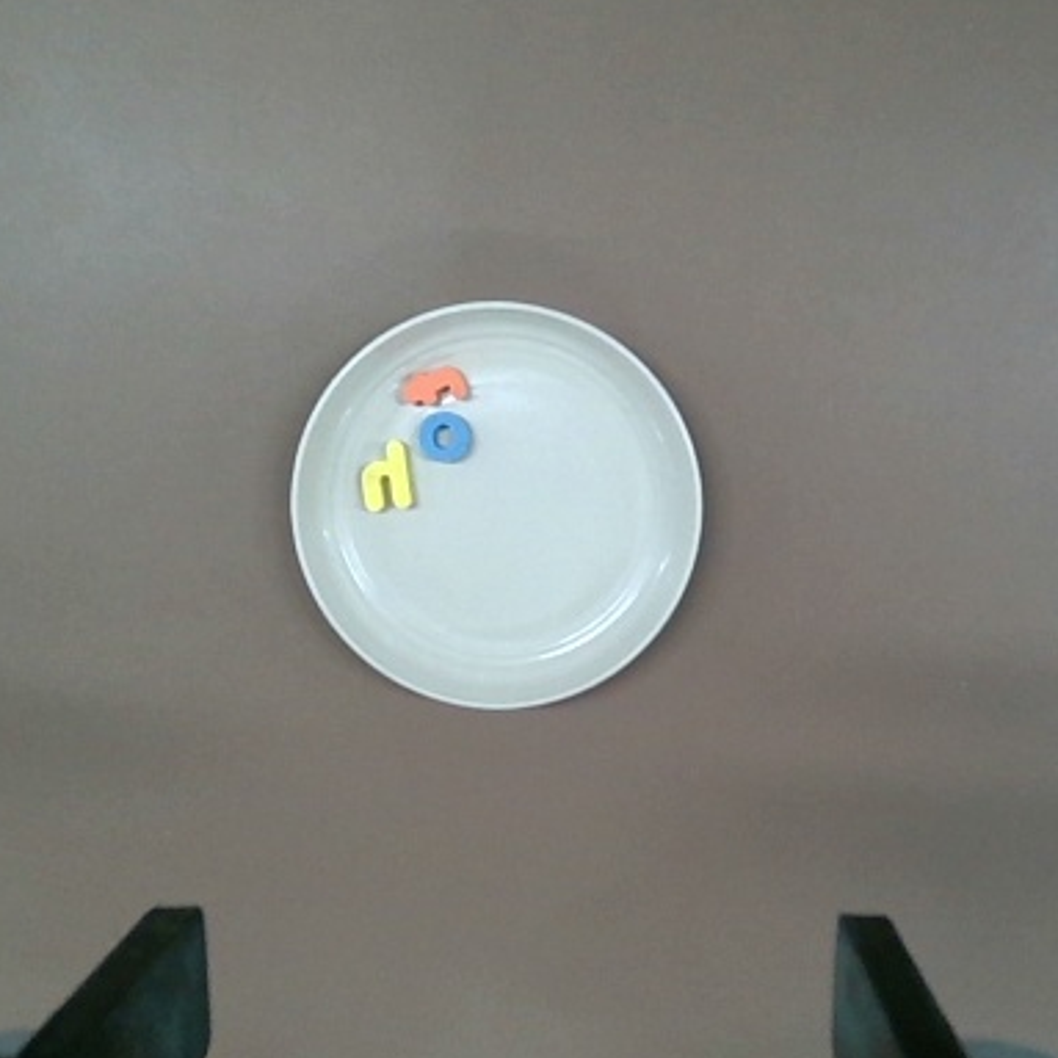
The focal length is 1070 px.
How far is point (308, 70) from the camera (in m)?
0.511
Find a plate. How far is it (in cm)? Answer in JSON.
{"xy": [529, 570], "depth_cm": 54.3}
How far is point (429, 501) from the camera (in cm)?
53.7
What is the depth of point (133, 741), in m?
0.561
